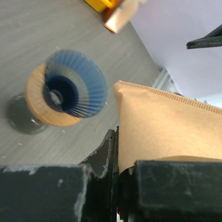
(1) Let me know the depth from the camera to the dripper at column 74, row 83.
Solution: 296 mm.
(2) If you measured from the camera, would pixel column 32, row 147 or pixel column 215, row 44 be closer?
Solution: Pixel column 215, row 44.
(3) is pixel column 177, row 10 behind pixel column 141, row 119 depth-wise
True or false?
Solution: True.
